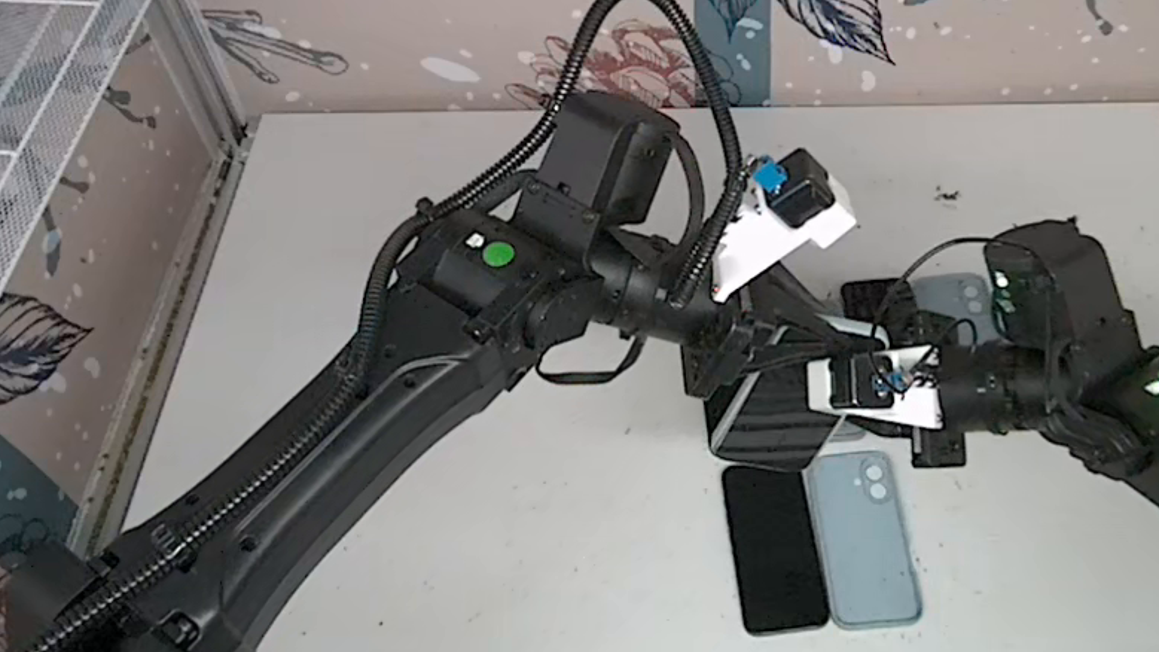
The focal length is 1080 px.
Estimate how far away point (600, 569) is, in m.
0.905
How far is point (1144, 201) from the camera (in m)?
1.182
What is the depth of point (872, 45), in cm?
124.0
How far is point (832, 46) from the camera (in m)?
1.239
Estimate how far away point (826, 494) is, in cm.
94.6
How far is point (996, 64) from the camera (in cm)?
124.8
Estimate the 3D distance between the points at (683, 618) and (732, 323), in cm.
38.0
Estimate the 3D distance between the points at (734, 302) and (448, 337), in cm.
17.4
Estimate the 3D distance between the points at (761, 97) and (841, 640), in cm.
63.1
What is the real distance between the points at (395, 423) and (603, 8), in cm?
24.8
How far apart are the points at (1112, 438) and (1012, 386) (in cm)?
9.8
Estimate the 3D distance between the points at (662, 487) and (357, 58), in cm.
61.5
